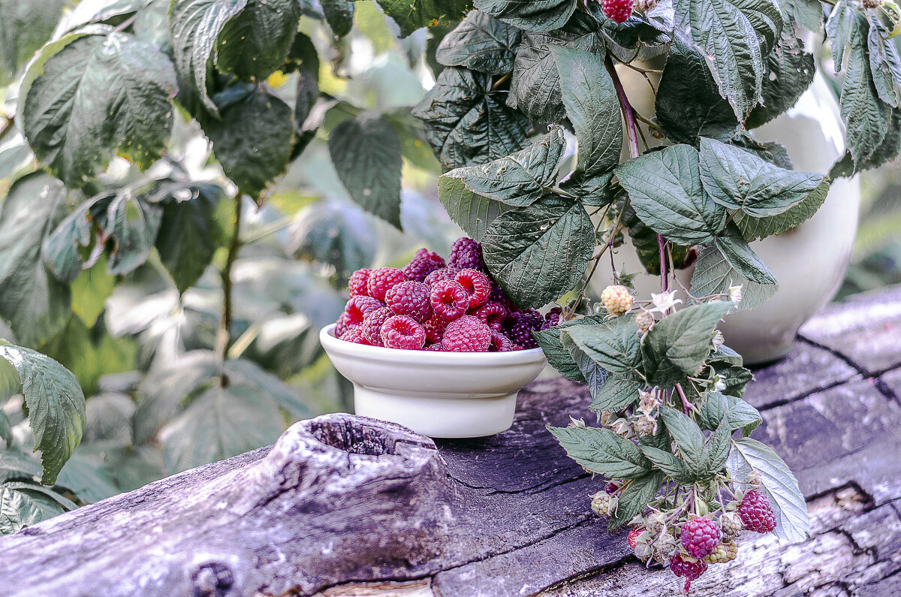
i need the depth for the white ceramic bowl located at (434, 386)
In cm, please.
About 39.0 cm.

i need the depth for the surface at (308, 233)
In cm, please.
About 66.4 cm.

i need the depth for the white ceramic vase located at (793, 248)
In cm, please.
About 49.9 cm.

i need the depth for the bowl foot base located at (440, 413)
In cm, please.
About 40.7 cm.

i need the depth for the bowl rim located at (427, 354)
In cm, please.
About 37.6 cm.

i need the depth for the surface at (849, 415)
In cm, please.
About 52.5 cm.

